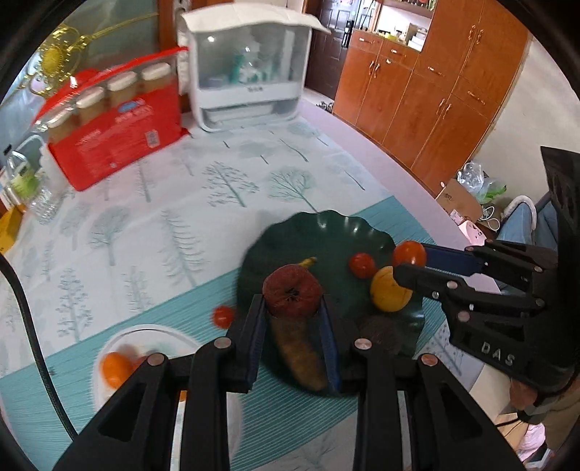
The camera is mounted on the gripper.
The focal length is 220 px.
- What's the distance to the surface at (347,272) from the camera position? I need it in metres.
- From where the picture was taken, the surface at (347,272) is about 0.284 metres away.
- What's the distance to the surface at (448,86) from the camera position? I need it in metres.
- From where the picture was taken, the surface at (448,86) is about 0.935 metres away.
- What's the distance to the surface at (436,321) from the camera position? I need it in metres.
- From where the picture was taken, the surface at (436,321) is about 0.266 metres away.
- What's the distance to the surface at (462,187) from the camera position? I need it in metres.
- From where the picture was taken, the surface at (462,187) is about 1.057 metres away.
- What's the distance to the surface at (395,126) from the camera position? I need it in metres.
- From where the picture was taken, the surface at (395,126) is about 1.516 metres away.
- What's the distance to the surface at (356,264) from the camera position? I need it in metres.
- From where the picture was taken, the surface at (356,264) is about 0.272 metres away.
